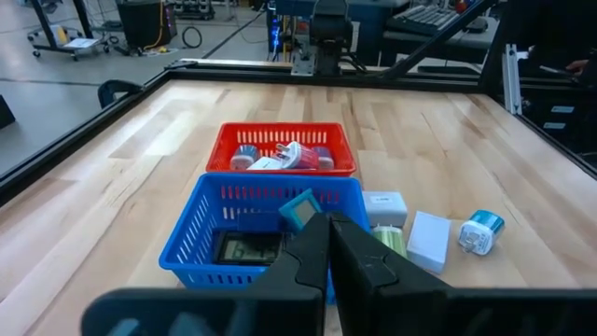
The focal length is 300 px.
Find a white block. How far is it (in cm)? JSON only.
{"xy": [384, 205], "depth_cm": 31.4}
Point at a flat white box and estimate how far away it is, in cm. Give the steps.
Location: (429, 237)
Endpoints: (409, 236), (447, 247)
Size in the image = √((447 - 409)² + (247 - 236)²) = 40 px
Real size ≈ 3.5 cm
Distance = focal length × real size / size in the image = 300 × 3.5 / 40 = 26.2 cm
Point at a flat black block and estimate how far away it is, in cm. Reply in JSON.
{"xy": [244, 251], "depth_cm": 25.3}
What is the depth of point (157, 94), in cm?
60.9
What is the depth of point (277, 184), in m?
0.29
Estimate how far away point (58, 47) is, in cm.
336.4
